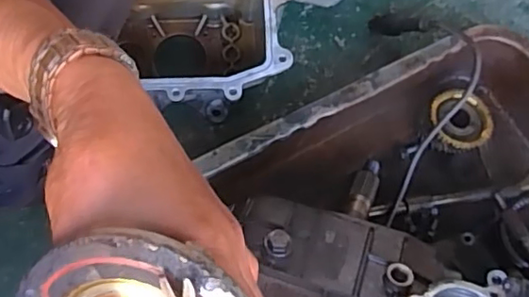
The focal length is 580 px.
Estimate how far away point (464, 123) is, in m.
0.719
